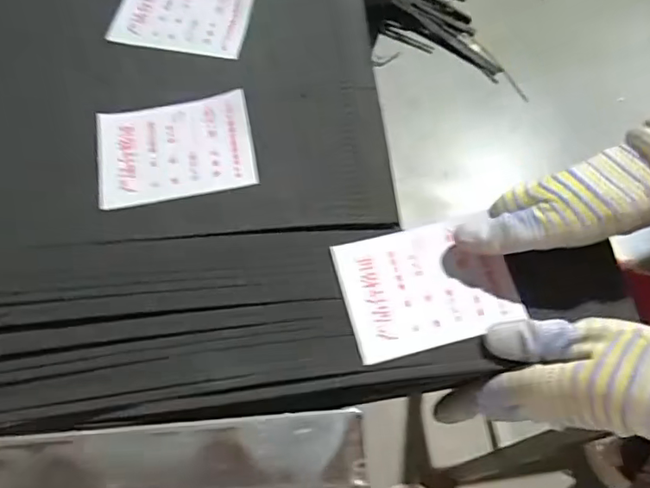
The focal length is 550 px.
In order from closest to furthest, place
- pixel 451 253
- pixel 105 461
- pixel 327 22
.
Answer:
1. pixel 105 461
2. pixel 451 253
3. pixel 327 22

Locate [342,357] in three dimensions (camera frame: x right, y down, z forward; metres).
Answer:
(0.010, 0.067, 0.326)

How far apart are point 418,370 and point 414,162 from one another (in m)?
1.225

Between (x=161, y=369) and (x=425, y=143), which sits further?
(x=425, y=143)

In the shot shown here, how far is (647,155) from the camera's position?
30.4 cm

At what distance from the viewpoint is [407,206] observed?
1464mm

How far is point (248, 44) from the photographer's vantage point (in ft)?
1.347

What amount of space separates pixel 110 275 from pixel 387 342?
178mm

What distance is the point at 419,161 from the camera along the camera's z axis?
4.906ft

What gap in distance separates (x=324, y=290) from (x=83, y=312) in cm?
14.9

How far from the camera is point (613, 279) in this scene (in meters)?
0.422

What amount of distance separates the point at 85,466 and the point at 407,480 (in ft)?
3.469

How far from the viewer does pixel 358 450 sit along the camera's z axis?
0.285m

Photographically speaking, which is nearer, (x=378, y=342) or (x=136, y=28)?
(x=378, y=342)

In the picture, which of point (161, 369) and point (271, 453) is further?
point (161, 369)

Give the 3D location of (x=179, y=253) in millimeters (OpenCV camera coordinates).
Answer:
(-92, 6, 349)

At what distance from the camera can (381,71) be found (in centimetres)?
159.1

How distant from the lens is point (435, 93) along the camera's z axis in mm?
1590

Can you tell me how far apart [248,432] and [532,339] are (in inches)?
6.56

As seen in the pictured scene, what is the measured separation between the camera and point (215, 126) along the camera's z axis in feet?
1.271

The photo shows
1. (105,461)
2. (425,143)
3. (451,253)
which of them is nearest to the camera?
(105,461)

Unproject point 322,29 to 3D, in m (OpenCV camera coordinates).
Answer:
(-0.002, -0.168, 0.425)
